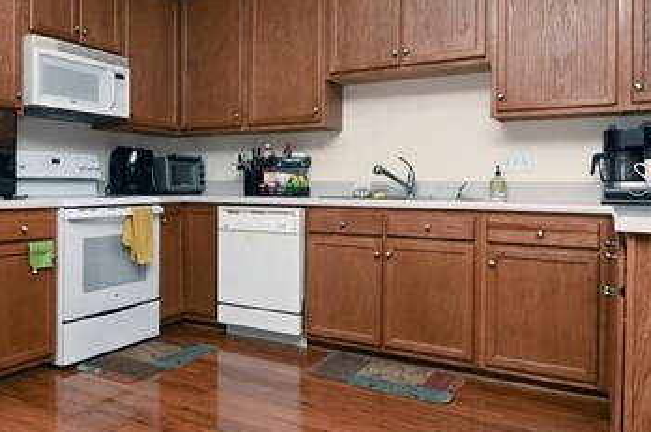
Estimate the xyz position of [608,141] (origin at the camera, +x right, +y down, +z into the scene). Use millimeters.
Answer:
(1350, -370, 3017)

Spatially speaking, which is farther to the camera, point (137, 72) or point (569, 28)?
point (137, 72)

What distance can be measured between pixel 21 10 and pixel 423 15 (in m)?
2.23

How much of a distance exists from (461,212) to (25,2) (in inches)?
101

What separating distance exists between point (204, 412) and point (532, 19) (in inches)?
99.3

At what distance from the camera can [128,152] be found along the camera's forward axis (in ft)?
12.0

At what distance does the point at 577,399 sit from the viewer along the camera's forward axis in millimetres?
2867

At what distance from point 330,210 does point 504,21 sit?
1352 mm

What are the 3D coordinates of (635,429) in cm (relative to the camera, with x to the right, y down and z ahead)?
(78, 55, 164)

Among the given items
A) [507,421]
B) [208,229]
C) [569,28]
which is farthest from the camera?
[208,229]

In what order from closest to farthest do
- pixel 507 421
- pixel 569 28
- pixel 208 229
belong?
1. pixel 507 421
2. pixel 569 28
3. pixel 208 229

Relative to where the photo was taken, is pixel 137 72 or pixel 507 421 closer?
pixel 507 421

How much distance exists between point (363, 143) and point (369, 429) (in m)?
1.98

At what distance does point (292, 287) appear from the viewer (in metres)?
3.39

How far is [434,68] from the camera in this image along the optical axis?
3.37 meters

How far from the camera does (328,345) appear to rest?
11.2 feet

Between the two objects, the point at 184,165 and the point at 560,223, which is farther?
the point at 184,165

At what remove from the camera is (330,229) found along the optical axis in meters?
3.32

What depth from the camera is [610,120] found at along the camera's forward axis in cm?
322

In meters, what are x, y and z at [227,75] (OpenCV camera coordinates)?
(-0.69, -0.98, 3.90)

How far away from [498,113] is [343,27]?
41.7 inches

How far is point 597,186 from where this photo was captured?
3.24 m

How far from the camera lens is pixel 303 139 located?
13.2 ft
